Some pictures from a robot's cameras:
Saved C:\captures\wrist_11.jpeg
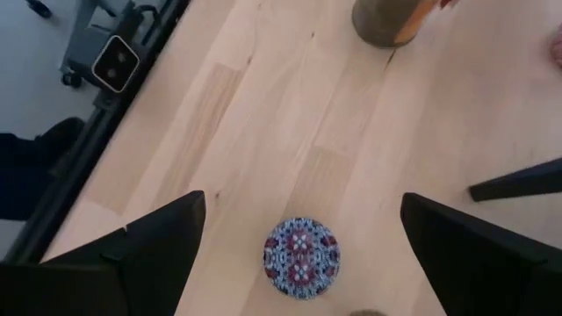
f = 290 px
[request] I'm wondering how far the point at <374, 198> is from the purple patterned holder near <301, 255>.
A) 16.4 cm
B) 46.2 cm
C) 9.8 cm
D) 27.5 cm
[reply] C
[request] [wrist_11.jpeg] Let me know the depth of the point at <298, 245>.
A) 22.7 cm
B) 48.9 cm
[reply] A
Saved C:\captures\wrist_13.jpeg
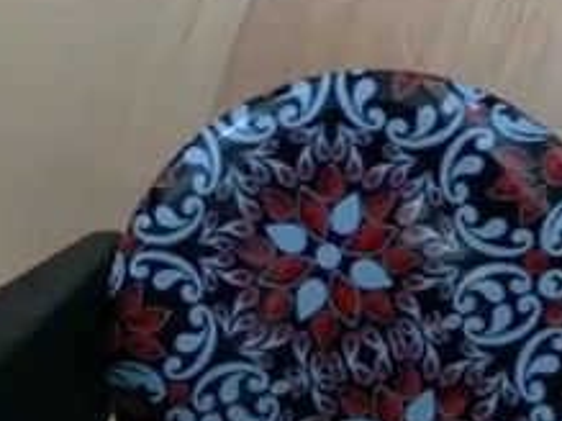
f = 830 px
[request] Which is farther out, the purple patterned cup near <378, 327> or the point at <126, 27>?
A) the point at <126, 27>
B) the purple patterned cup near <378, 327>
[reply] A
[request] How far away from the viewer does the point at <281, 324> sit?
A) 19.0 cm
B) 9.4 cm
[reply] B
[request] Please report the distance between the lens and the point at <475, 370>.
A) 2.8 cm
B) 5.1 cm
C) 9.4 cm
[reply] C
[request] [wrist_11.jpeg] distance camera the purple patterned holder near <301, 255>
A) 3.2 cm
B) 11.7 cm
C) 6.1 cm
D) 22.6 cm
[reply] D
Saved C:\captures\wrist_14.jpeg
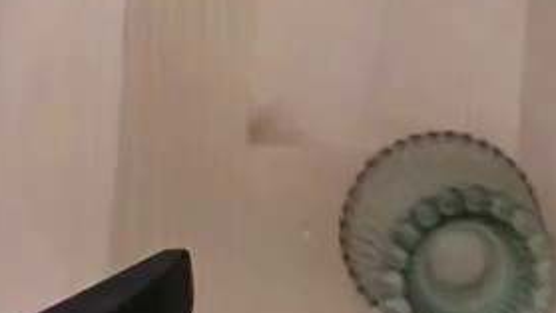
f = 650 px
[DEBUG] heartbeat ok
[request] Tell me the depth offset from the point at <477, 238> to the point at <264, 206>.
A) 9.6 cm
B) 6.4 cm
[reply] A
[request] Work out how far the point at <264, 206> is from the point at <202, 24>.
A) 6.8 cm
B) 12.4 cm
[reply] A
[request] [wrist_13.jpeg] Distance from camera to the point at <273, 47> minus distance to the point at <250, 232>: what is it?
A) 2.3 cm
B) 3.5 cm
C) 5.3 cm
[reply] B
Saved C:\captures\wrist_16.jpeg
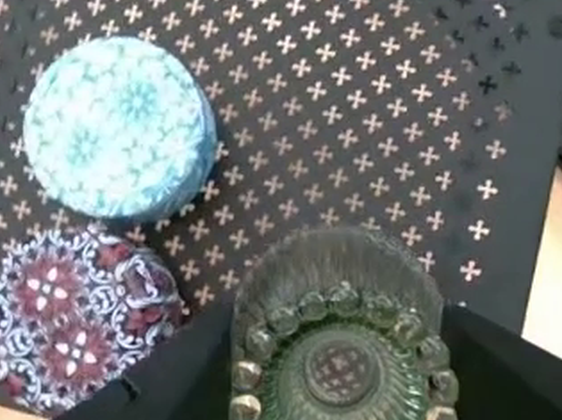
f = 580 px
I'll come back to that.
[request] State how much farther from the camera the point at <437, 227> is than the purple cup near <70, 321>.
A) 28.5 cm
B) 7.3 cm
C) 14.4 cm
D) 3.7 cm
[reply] D
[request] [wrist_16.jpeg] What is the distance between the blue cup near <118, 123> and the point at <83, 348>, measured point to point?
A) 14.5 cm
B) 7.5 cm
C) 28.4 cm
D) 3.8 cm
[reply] B
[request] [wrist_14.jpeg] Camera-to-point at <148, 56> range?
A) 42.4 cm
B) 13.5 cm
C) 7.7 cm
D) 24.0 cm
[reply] D
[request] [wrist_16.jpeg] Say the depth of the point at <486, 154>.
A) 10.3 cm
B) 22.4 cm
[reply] B
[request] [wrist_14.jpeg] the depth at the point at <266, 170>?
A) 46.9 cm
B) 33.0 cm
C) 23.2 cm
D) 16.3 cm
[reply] C
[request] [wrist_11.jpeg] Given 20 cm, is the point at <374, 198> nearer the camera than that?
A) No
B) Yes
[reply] A
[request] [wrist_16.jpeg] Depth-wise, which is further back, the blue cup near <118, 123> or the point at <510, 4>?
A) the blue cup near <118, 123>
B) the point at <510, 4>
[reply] B
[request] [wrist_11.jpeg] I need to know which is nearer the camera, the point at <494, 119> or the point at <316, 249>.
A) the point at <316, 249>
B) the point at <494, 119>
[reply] A
